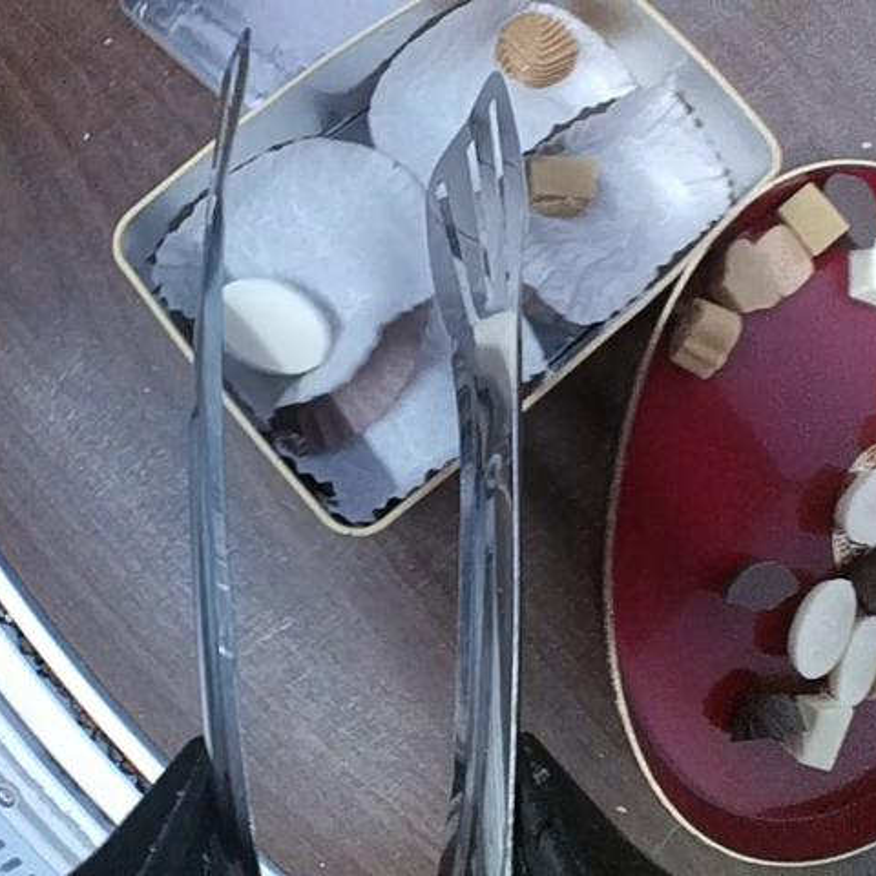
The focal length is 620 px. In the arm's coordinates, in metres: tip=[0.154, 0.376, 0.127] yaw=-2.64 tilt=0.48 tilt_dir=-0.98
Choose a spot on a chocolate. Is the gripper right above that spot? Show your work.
Chocolate: pixel (763, 584)
Where the gripper would land: (376, 613)
Error right in the image ~ 0.140 m
Error up in the image ~ 0.004 m
Image right, in the arm's axes = (cos(yaw), sin(yaw)) = (cos(-2.64), sin(-2.64)) = (-0.877, -0.481)
Image up, in the arm's axes = (-sin(yaw), cos(yaw)) = (0.481, -0.877)
Move = error right * image right + error up * image up = 0.140 * (-0.877, -0.481) + 0.004 * (0.481, -0.877) = (-0.121, -0.071) m
New position = tip + move = (0.154, 0.376) + (-0.121, -0.071) = (0.033, 0.305) m
Length of the move = sqrt((-0.121)**2 + (-0.071)**2) = 0.140 m
Lined up (within 0.02 m)? 0.140 >= 0.02, so no
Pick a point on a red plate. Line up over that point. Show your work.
Red plate: pixel (738, 455)
Where the gripper would land: (376, 613)
Error right in the image ~ 0.136 m
Error up in the image ~ 0.052 m
Image right, in the arm's axes = (cos(yaw), sin(yaw)) = (cos(-2.64), sin(-2.64)) = (-0.877, -0.481)
Image up, in the arm's axes = (-sin(yaw), cos(yaw)) = (0.481, -0.877)
Move = error right * image right + error up * image up = 0.136 * (-0.877, -0.481) + 0.052 * (0.481, -0.877) = (-0.094, -0.111) m
New position = tip + move = (0.154, 0.376) + (-0.094, -0.111) = (0.060, 0.265) m
Length of the move = sqrt((-0.094)**2 + (-0.111)**2) = 0.145 m
Lined up before moving (within 0.02 m)? 0.145 >= 0.02, so no
